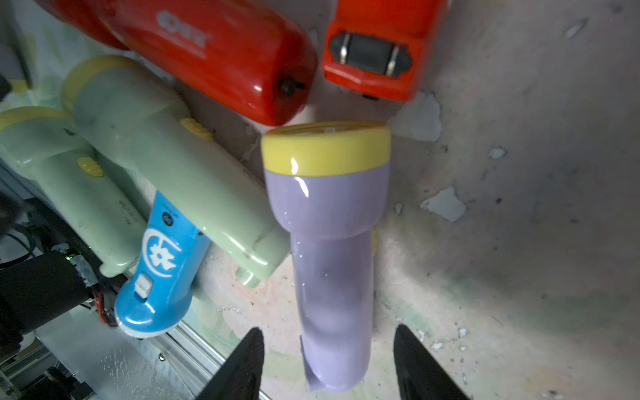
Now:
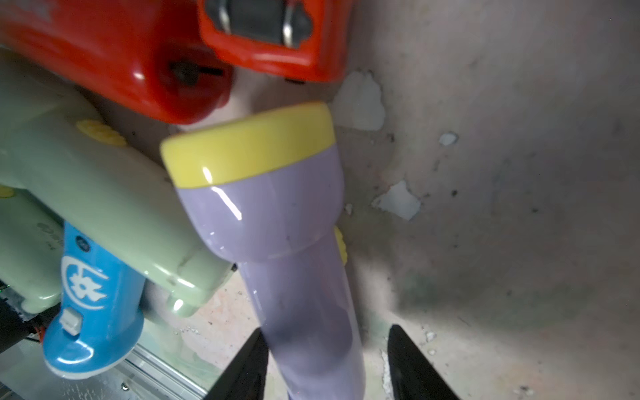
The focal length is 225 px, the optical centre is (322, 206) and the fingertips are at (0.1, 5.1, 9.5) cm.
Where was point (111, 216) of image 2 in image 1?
[204, 196]
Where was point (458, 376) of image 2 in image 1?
[486, 374]
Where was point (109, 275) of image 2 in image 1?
[183, 248]
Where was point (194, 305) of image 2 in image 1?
[259, 278]
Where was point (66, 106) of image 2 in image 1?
[174, 106]
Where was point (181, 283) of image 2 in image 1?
[252, 258]
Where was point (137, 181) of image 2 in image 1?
[223, 170]
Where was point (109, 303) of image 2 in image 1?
[175, 273]
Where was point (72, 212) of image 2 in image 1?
[171, 189]
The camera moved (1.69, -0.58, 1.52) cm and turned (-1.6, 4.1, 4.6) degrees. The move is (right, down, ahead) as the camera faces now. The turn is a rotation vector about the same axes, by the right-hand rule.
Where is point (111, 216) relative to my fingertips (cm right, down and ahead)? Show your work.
Match in image 1: (204, 196)
Lens distortion: small
With the camera's turn undone = (204, 196) rotated by (1.6, -4.1, -4.6) degrees = (182, 200)
Shift in x = 182 - 111 = 71 px
Pixels from centre = 182 - 322 = -140 px
Depth = (focal length * move right - pixels from centre * move ahead) / shift = (225 * 1.69 - (-140) * 1.52) / 71 = (380.25 - (-212.8)) / 71 = 593.05 / 71 = 8.4 cm
Right of the camera = (x - centre x) * depth / focal length = (111 - 322) * 8.4 / 225 = -7.9 cm
Down from the camera = (y - centre y) * depth / focal length = (216 - 206) * 8.4 / 225 = 0.4 cm
From the fingertips = (right, down, depth) - fingertips = (-7.9, 0.4, 8.4) - (0.1, 5.1, 9.5) = (-8.0, -4.7, -1.1) cm
Between the fingers? no
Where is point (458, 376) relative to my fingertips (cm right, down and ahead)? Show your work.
Match in image 1: (486, 374)
Lens distortion: small
With the camera's turn undone = (486, 374) rotated by (1.6, -4.1, -4.6) degrees = (471, 345)
Shift in y = 345 - 376 = -31 px
Pixels from centre = 345 - 206 = 139 px
Depth = (focal length * move down - pixels from centre * move ahead) / shift = (225 * (-0.58) - 139 * 1.52) / (-31) = (-130.5 - 211.28) / (-31) = -341.78 / (-31) = 11.0 cm
Right of the camera: about 6.6 cm
Down from the camera: about 7.7 cm
From the fingertips = (right, down, depth) - fingertips = (6.6, 7.7, 11.0) - (0.1, 5.1, 9.5) = (6.5, 2.6, 1.5) cm
Between the fingers? no
